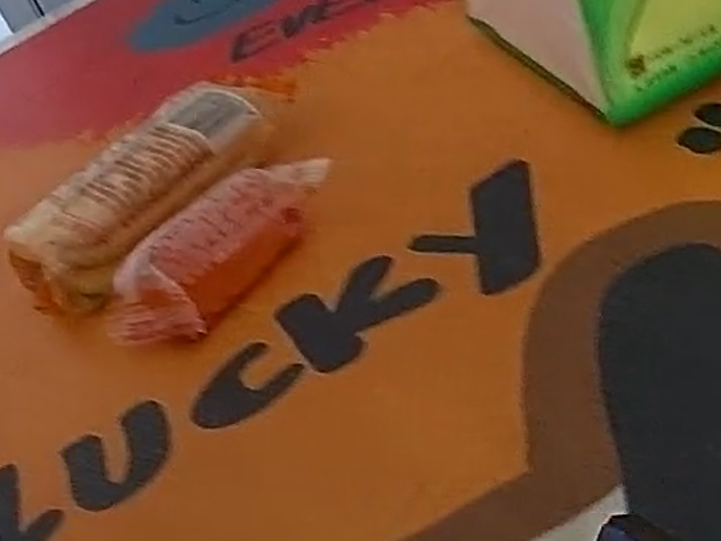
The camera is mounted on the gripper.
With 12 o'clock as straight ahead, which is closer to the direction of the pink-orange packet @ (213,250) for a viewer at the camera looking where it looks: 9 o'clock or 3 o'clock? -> 9 o'clock
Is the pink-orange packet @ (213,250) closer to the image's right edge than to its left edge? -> no
